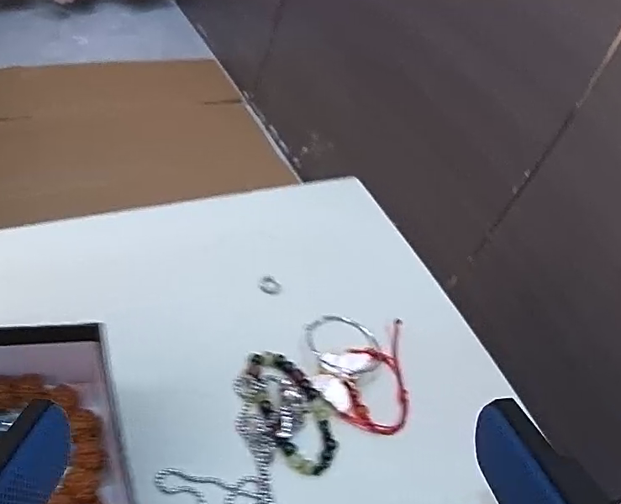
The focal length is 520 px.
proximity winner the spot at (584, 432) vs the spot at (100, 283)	the spot at (100, 283)
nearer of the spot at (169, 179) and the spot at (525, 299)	the spot at (525, 299)
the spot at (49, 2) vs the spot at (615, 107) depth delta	34.4 inches
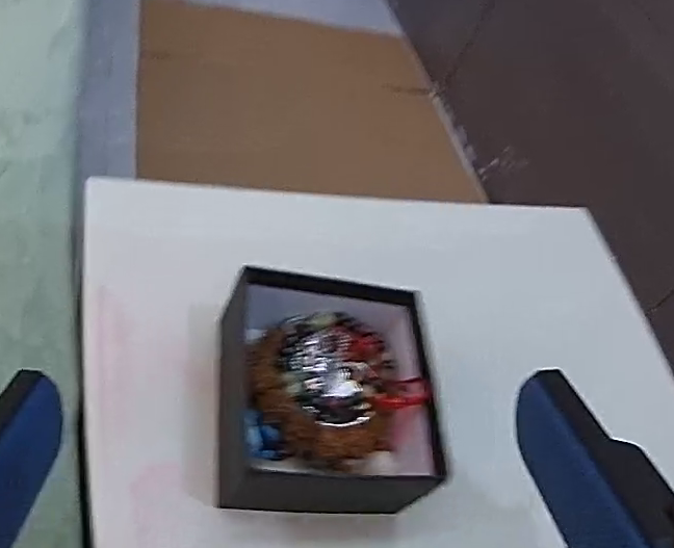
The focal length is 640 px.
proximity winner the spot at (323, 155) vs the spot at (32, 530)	the spot at (32, 530)
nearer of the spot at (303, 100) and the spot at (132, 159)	the spot at (132, 159)
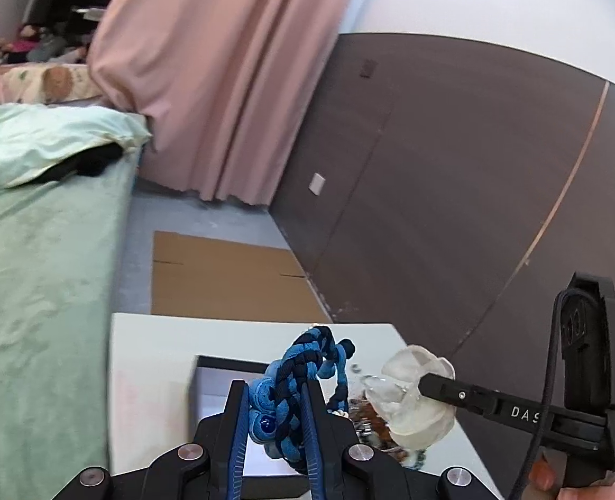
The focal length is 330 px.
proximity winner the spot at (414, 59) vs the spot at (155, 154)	the spot at (414, 59)
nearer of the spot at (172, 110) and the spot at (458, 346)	the spot at (458, 346)
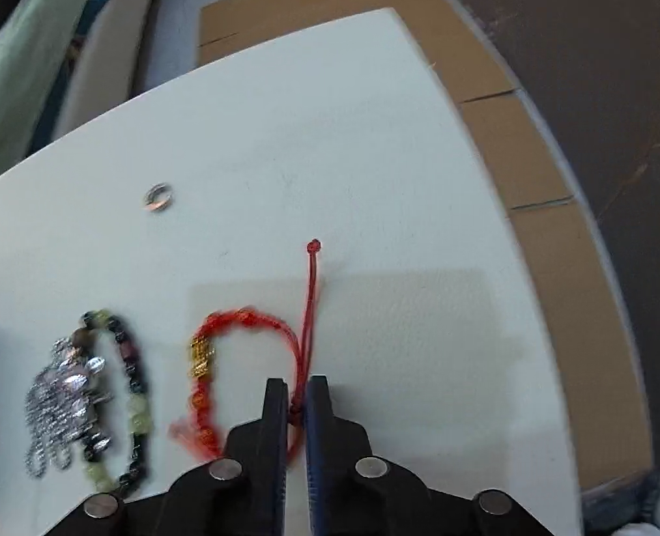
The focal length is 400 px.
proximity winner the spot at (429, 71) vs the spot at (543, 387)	the spot at (543, 387)
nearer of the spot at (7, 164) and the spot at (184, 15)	the spot at (7, 164)
